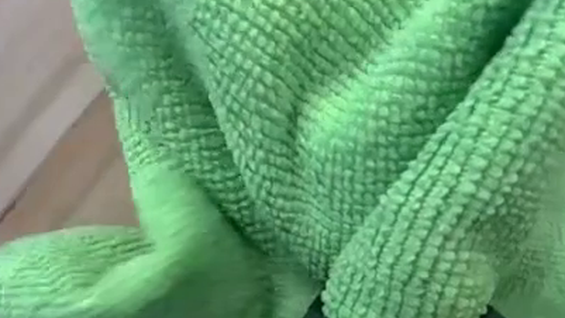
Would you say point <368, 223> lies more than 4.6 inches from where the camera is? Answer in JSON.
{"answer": false}
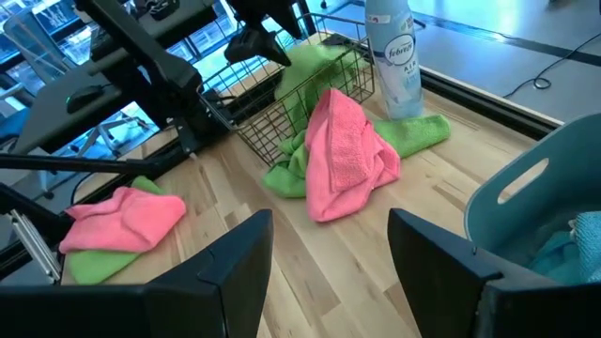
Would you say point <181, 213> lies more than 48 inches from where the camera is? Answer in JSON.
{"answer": false}
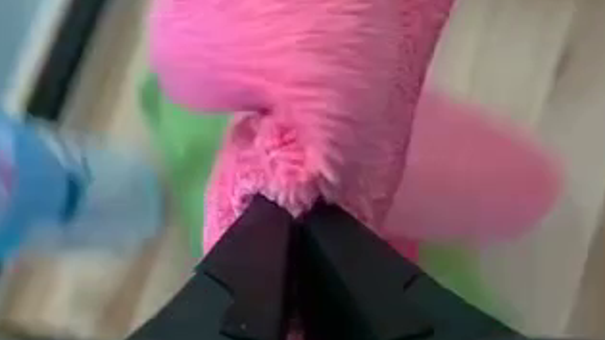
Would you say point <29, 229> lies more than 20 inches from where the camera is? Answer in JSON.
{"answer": false}
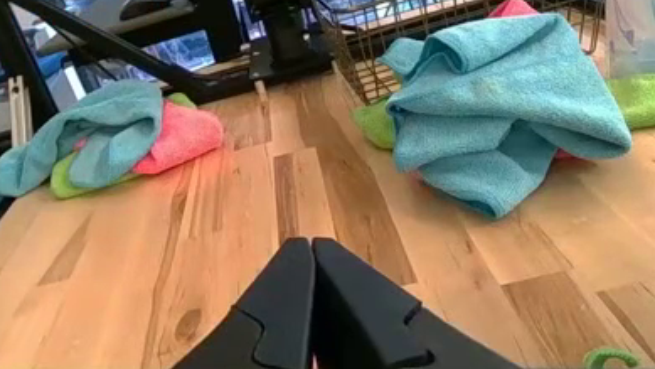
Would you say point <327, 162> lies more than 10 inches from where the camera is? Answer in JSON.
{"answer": true}
